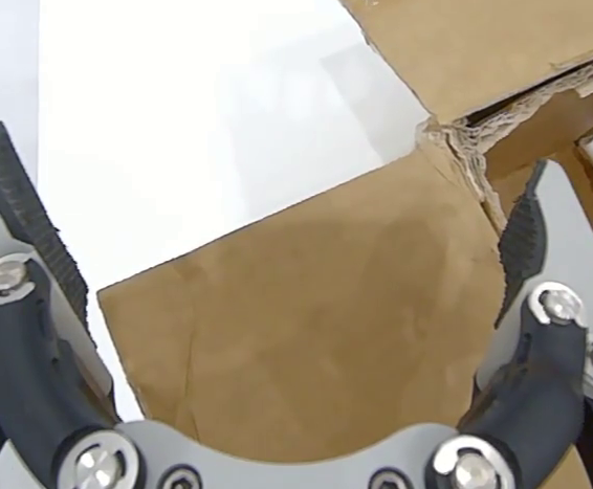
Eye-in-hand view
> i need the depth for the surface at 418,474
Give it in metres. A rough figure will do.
0.07
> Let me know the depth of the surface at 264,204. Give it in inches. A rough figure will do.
13
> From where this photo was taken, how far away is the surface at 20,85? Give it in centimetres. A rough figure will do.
106
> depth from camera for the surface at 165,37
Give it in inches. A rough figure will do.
13
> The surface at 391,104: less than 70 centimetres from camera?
Yes.
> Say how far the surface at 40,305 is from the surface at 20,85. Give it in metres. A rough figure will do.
1.20
